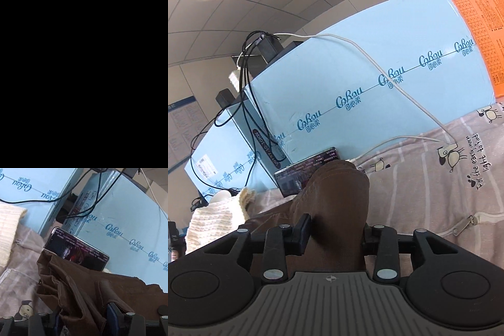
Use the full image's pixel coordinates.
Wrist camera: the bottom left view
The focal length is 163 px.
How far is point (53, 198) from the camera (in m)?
0.350
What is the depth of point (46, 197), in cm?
34.8
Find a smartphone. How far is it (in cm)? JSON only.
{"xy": [80, 250], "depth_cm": 38.7}
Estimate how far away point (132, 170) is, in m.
0.409
